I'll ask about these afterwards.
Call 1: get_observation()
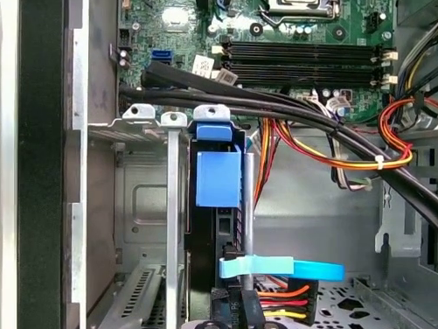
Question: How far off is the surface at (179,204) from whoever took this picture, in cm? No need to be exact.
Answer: 17 centimetres

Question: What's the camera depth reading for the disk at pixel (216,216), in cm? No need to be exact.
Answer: 17 centimetres

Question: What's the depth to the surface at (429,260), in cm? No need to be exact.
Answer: 32 centimetres

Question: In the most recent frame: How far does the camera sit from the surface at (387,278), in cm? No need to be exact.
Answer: 32 centimetres

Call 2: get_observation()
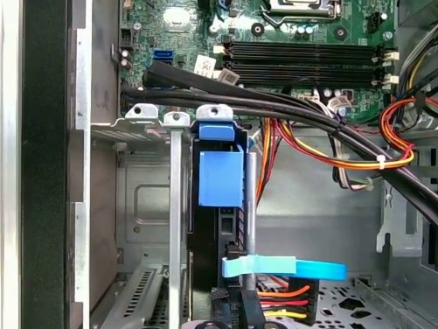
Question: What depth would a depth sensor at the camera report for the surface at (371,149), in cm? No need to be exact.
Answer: 24 centimetres

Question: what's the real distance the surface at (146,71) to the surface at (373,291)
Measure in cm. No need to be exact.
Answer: 26 centimetres

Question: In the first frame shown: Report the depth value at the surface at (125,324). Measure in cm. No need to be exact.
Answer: 19 centimetres

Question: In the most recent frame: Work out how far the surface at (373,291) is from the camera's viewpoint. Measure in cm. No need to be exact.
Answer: 29 centimetres

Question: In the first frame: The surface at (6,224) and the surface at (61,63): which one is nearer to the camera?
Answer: The surface at (61,63)

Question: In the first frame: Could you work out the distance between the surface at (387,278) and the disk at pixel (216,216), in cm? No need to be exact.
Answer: 23 centimetres

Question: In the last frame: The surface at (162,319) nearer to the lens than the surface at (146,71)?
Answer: Yes

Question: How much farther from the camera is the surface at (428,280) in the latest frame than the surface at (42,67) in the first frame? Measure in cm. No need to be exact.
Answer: 12 centimetres

